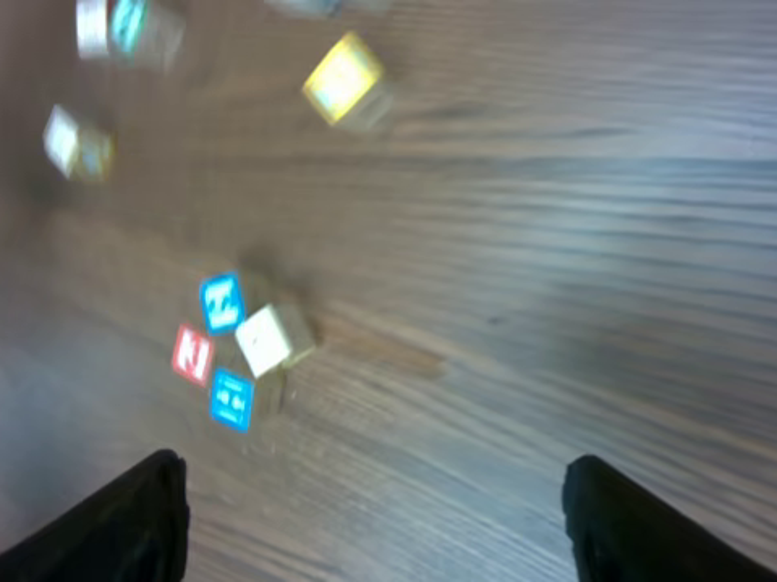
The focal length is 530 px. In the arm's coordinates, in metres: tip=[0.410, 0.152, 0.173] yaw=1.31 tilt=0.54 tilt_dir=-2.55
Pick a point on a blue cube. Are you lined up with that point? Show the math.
Blue cube: pixel (233, 388)
Going straight down, the gripper lands at: (543, 333)
Gap right in the picture ≈ -0.173 m
Gap up in the picture ≈ -0.042 m
Picture right, in the arm's axes = (cos(yaw), sin(yaw)) = (cos(1.31), sin(1.31)) = (0.258, 0.966)
Picture up, in the arm's axes = (-sin(yaw), cos(yaw)) = (-0.966, 0.258)
Move = gap right × picture right + gap up × picture up = -0.173 × (0.258, 0.966) + (-0.042) × (-0.966, 0.258) = (-0.004, -0.178) m
New position = tip + move = (0.410, 0.152) + (-0.004, -0.178) = (0.406, -0.026) m
Length of the move = √((-0.004)² + (-0.178)²) = 0.178 m
Lined up (within 0.02 m)? 0.178 ≥ 0.02, so no
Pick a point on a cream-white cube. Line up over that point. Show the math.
Cream-white cube: pixel (272, 333)
Going straight down, the gripper lands at: (543, 333)
Gap right in the picture ≈ -0.143 m
Gap up in the picture ≈ -0.007 m
Picture right, in the arm's axes = (cos(yaw), sin(yaw)) = (cos(1.31), sin(1.31)) = (0.258, 0.966)
Picture up, in the arm's axes = (-sin(yaw), cos(yaw)) = (-0.966, 0.258)
Move = gap right × picture right + gap up × picture up = -0.143 × (0.258, 0.966) + (-0.007) × (-0.966, 0.258) = (-0.030, -0.140) m
New position = tip + move = (0.410, 0.152) + (-0.030, -0.140) = (0.380, 0.012) m
Length of the move = √((-0.030)² + (-0.140)²) = 0.143 m
Lined up already (within 0.02 m)? 0.143 ≥ 0.02, so no
